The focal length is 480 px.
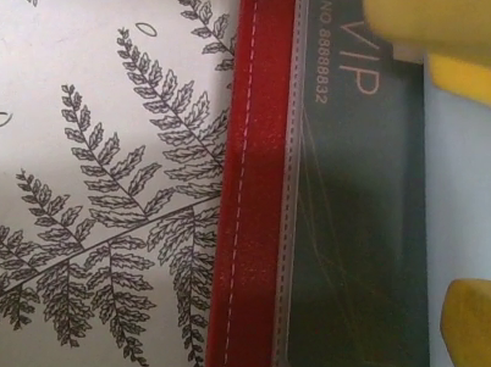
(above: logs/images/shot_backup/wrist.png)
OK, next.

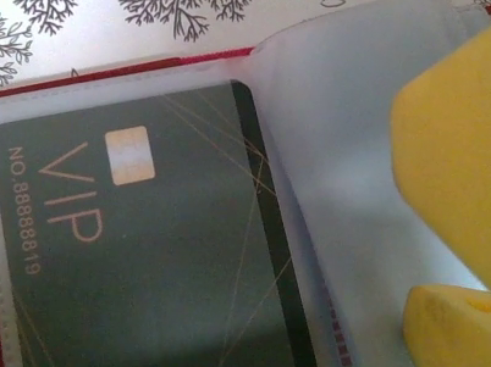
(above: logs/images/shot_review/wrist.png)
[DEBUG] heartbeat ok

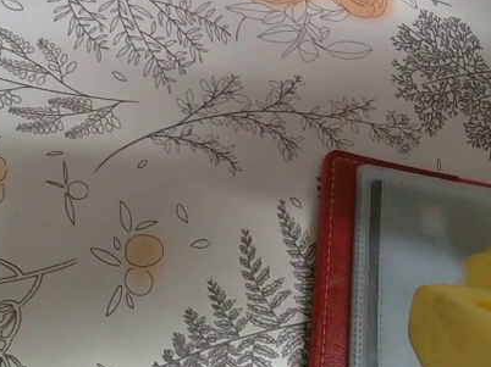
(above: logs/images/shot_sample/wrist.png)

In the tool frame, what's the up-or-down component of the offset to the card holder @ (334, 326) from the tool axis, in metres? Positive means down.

0.059

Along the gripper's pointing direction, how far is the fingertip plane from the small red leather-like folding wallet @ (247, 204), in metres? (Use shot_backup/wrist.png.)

0.015

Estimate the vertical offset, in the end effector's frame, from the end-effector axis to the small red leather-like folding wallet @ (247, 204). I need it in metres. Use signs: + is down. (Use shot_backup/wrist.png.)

-0.013

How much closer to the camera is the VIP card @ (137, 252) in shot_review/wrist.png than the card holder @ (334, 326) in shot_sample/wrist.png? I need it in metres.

0.069

